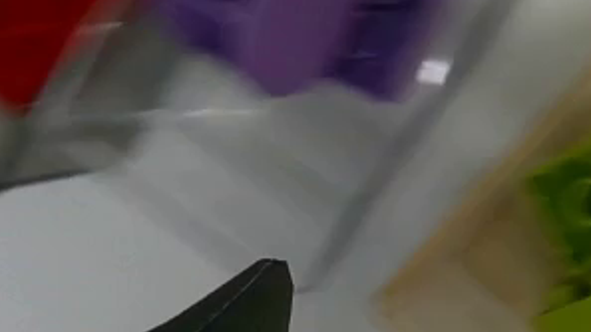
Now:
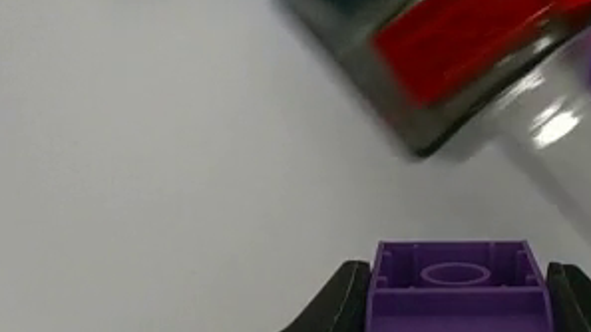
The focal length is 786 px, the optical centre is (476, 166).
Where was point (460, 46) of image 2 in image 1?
[51, 32]
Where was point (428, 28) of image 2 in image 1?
[9, 20]
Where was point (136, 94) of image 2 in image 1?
out of view
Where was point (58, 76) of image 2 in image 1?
out of view
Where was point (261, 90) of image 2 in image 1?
out of view
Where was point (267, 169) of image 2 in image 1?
out of view
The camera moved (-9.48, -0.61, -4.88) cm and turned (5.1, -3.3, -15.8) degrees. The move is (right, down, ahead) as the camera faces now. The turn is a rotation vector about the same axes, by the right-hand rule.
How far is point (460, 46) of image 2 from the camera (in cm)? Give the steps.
In image 1: (51, 32)
Lens distortion: small
Without the rotation = (51, 32) rotated by (-5.1, 3.3, 15.8) degrees = (154, 6)
Disparity in x = 154 − 460 = -306 px
Pixels from centre = 154 − 476 = -322 px
Depth = (focal length × move right − pixels from centre × move ahead) / disparity = (786 × (-9.48) − (-322) × (-4.88)) / (-306) = (-7451.28 − 1571.36) / (-306) = -9022.64 / (-306) = 29.5 cm
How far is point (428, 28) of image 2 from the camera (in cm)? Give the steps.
In image 1: (9, 20)
Lens distortion: too large to triangulate
Estimated depth ≈ 29.5 cm
